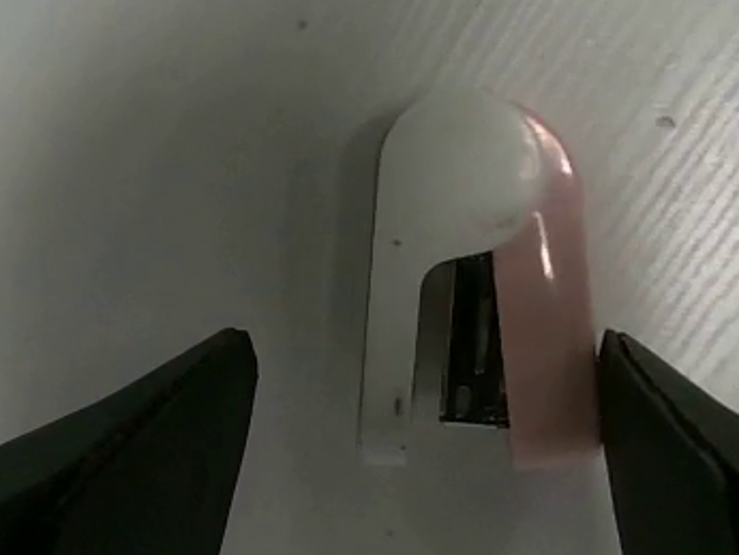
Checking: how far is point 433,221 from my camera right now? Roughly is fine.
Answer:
about 133 mm
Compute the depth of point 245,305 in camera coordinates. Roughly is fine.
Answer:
about 166 mm
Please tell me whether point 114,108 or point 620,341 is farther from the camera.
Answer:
point 114,108
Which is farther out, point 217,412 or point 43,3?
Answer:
point 43,3
